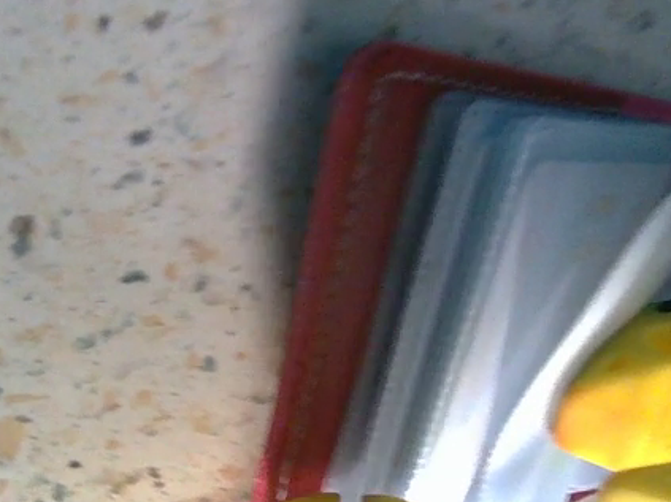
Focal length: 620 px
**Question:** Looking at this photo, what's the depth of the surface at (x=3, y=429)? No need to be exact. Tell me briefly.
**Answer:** From the lens, the surface at (x=3, y=429) is about 7cm away.

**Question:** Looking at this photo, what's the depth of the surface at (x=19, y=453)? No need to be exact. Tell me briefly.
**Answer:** From the lens, the surface at (x=19, y=453) is about 7cm away.

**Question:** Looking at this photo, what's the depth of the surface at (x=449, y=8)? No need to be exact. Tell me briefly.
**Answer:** From the lens, the surface at (x=449, y=8) is about 8cm away.

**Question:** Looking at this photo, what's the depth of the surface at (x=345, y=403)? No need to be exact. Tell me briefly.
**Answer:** From the lens, the surface at (x=345, y=403) is about 9cm away.

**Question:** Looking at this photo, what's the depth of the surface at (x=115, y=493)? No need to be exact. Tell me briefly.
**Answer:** From the lens, the surface at (x=115, y=493) is about 8cm away.

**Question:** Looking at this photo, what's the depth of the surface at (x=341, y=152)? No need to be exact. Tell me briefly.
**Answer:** From the lens, the surface at (x=341, y=152) is about 7cm away.

